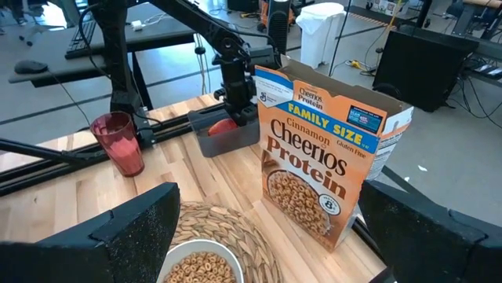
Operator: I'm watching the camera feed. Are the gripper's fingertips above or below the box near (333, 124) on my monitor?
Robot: below
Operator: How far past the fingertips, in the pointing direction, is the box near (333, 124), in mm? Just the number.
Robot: 236
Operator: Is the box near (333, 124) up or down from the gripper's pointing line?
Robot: down
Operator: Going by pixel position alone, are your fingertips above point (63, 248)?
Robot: yes
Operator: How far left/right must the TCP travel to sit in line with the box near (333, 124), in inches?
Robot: right: 4.0
